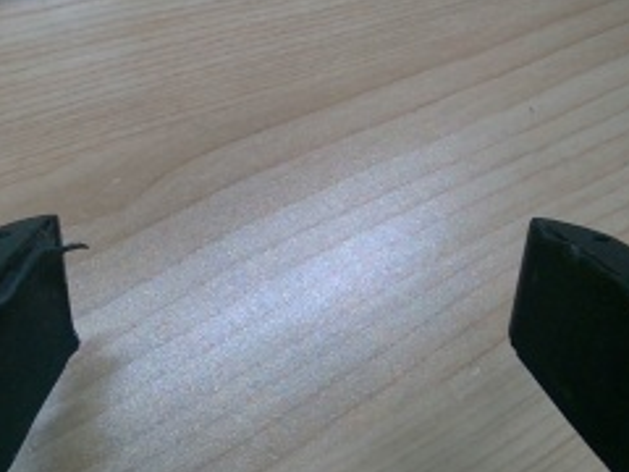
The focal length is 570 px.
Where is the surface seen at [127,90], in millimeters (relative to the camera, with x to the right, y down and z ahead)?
(-51, -39, 150)

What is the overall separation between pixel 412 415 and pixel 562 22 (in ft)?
0.488

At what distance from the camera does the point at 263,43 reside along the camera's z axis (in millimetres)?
169

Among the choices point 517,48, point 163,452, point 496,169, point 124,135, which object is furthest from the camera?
point 517,48

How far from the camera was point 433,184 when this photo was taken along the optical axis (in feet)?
0.514

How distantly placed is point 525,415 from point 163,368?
0.264ft

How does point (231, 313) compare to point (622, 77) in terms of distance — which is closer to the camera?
point (231, 313)

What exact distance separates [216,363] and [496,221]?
0.083 metres

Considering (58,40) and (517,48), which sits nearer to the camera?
(58,40)

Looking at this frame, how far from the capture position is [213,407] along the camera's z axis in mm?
115

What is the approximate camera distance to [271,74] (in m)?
0.164

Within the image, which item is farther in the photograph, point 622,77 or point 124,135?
point 622,77

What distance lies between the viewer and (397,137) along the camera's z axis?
0.162m

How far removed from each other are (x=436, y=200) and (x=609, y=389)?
77mm

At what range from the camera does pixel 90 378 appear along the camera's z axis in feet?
0.369

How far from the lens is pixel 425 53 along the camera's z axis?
18.1 centimetres

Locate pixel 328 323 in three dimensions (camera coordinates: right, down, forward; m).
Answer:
(0.003, 0.020, 0.130)

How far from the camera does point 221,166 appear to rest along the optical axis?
5.70 inches

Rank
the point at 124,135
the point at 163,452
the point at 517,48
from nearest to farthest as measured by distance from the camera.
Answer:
the point at 163,452, the point at 124,135, the point at 517,48

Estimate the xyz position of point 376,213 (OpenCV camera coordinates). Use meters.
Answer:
(0.015, -0.006, 0.148)

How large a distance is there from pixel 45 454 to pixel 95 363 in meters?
0.020

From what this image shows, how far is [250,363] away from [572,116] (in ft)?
0.413

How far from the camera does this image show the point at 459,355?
133 millimetres
